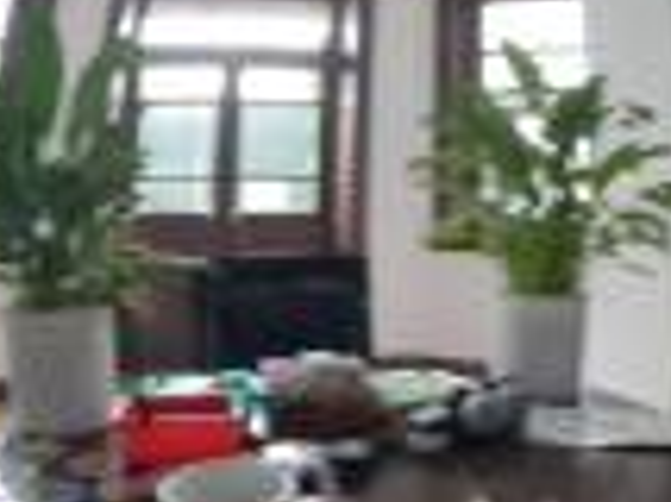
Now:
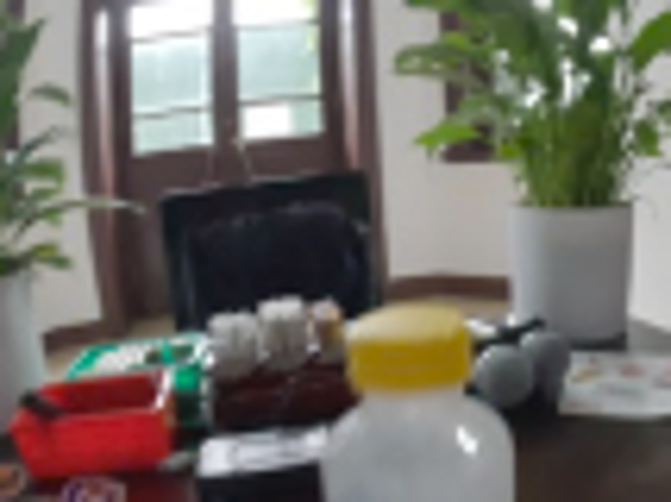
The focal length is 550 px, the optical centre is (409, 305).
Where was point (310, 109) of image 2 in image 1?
[305, 190]
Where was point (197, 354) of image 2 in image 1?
[252, 386]
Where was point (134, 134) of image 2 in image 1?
[138, 195]
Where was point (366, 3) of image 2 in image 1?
[367, 90]
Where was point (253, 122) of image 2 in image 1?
[251, 196]
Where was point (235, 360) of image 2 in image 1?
[285, 392]
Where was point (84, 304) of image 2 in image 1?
hidden
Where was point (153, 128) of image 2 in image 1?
[157, 191]
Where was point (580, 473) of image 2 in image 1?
[538, 475]
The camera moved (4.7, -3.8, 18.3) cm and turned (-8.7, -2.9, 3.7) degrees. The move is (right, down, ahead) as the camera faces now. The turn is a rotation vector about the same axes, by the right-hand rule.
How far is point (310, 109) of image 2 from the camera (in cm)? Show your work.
Match in image 1: (305, 190)
Lens distortion: too large to triangulate
Depth ≈ 351.0 cm
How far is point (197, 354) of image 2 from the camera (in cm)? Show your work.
Match in image 1: (252, 386)
Lens distortion: too large to triangulate
Depth ≈ 51.3 cm
